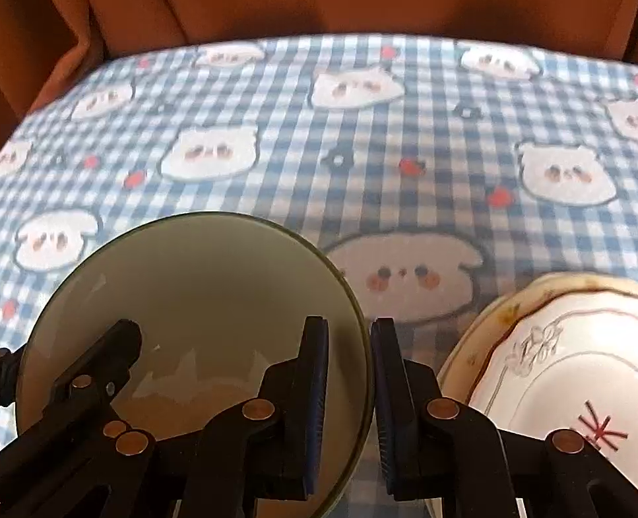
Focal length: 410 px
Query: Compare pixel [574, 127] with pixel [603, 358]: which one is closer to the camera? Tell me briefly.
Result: Of pixel [574, 127] and pixel [603, 358], the shallower in depth is pixel [603, 358].
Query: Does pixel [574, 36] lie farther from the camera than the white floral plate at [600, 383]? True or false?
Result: true
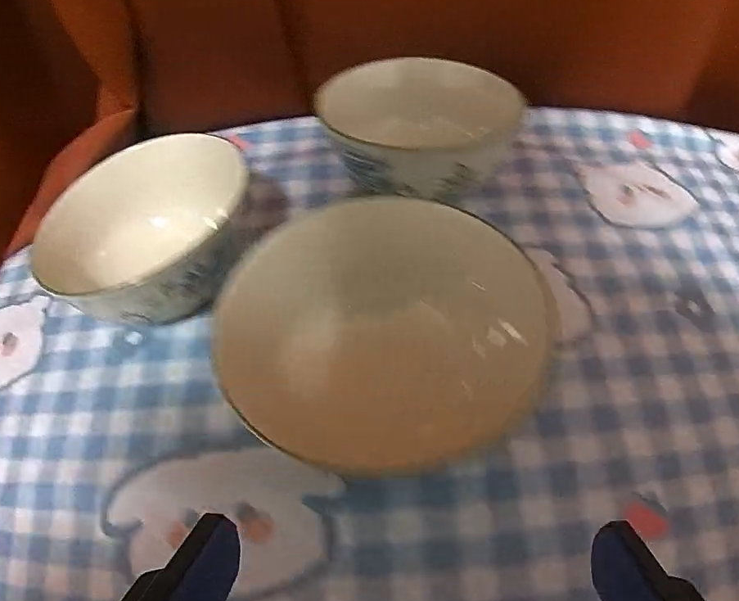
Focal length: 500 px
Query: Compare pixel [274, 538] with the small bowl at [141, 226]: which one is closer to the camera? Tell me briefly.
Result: Of pixel [274, 538] and the small bowl at [141, 226], the shallower in depth is pixel [274, 538].
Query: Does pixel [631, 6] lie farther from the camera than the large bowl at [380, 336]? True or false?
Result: true
